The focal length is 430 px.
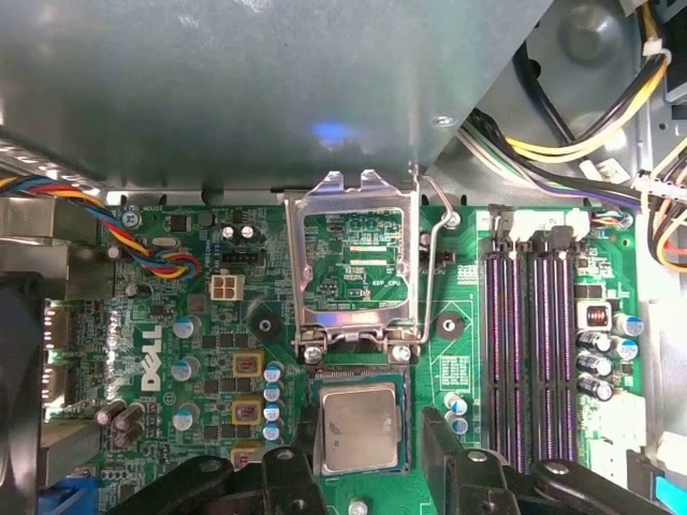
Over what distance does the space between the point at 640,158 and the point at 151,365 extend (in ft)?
0.755

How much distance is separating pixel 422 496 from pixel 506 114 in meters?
0.168

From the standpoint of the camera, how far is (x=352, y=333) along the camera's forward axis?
0.166 m

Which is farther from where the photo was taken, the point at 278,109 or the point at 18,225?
the point at 18,225

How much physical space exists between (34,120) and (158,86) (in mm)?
45

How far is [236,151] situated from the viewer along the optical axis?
13.5cm

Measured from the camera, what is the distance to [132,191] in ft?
0.606

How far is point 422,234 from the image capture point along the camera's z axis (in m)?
0.165

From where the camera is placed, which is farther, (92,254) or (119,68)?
(92,254)

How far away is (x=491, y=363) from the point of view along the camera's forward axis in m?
0.167

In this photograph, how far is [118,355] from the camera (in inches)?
6.76

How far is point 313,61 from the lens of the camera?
80 millimetres

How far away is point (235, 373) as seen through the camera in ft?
0.539

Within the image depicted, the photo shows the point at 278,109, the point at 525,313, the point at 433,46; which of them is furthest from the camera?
the point at 525,313

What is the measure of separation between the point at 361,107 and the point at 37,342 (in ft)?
0.365

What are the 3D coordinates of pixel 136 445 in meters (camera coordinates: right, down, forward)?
(-0.083, 0.073, 0.170)

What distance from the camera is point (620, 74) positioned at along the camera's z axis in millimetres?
193

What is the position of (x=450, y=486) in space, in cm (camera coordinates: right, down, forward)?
(2.8, 5.6, 10.7)

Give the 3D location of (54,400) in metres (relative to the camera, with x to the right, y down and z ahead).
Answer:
(-0.113, 0.053, 0.165)

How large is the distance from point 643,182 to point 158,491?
0.173 metres

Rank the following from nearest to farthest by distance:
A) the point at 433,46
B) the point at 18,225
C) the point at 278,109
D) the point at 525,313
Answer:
the point at 433,46
the point at 278,109
the point at 18,225
the point at 525,313

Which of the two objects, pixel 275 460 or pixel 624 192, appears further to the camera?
pixel 624 192

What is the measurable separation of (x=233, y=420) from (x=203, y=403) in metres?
0.017
